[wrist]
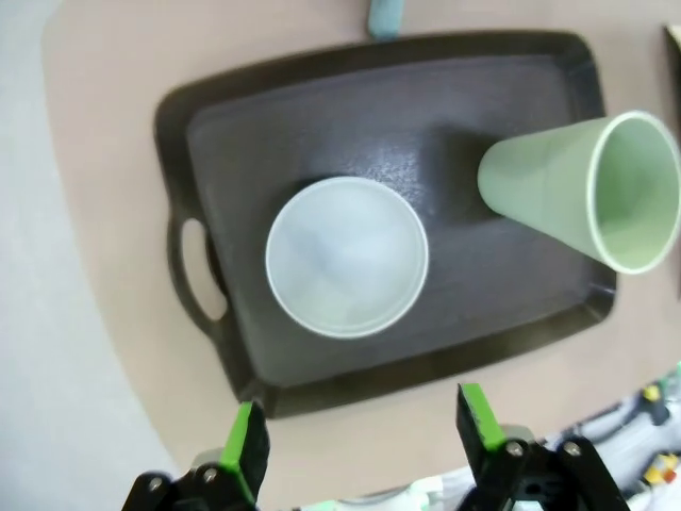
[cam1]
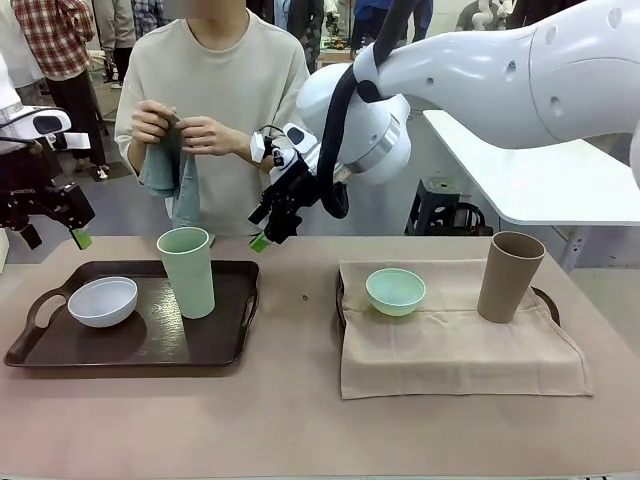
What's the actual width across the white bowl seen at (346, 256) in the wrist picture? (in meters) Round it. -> 0.13 m.
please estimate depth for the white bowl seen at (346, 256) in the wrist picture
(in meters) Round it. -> 0.30 m.
